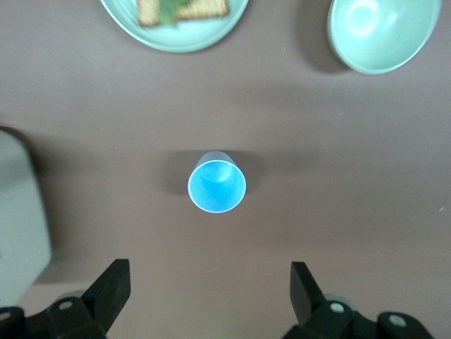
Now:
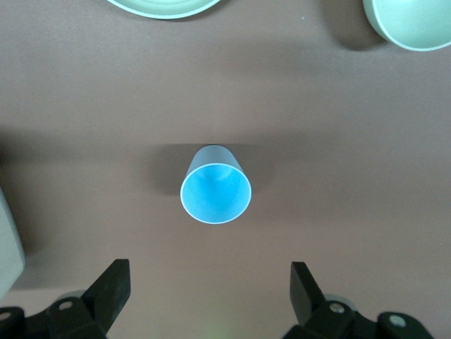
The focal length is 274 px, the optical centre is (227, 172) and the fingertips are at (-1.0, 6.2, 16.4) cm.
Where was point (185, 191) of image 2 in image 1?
[192, 184]
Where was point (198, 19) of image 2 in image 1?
[204, 53]
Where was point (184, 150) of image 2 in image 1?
[191, 155]
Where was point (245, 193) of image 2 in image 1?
[241, 187]
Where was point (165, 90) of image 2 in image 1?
[177, 106]
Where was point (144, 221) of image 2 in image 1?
[154, 218]
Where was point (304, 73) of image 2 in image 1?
[288, 93]
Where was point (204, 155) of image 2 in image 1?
[207, 156]
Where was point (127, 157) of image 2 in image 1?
[144, 161]
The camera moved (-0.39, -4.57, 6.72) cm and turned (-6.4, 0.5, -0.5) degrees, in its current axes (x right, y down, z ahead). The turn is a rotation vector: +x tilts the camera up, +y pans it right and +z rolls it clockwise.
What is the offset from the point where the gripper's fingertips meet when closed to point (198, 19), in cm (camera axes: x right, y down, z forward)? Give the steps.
In image 1: (204, 53)
Lens distortion: small
Corrected for the turn = (204, 53) rotated by (6.4, -0.5, 0.5) degrees = (201, 14)
Disparity in y = 14 − 19 = -5 px, too small to triangulate
Depth ≈ 29.4 cm
Right of the camera ≈ -3.2 cm
Down from the camera ≈ -16.6 cm
Offset = (right, down, depth) − fingertips = (-3.2, -16.6, 29.4) − (-1.0, 6.2, 16.4) = (-2.2, -22.8, 13.0) cm
If I closed now, would that point be between the fingertips? no
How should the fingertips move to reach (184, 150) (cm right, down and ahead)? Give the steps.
In image 1: (191, 155)
Lens distortion: small
Corrected for the turn = (191, 155) rotated by (6.4, -0.5, 0.5) degrees = (188, 124)
Disparity in y = 124 − 150 = -26 px
Pixels from centre = 124 − 172 = -48 px
Depth = (focal length × move down − pixels from centre × move ahead) ÷ disparity = (274 × (-4.57) − (-48) × 6.72) ÷ (-26) = (-1252.18 − (-322.56)) ÷ (-26) = -929.62 ÷ (-26) = 35.8 cm
Right of the camera = (x − centre x) × depth ÷ focal length = (184 − 227) × 35.8 ÷ 274 = -5.6 cm
Down from the camera = (y − centre y) × depth ÷ focal length = (150 − 172) × 35.8 ÷ 274 = -2.9 cm
Offset = (right, down, depth) − fingertips = (-5.6, -2.9, 35.8) − (-1.0, 6.2, 16.4) = (-4.6, -9.1, 19.4) cm
If I closed now, would that point be between the fingertips? no
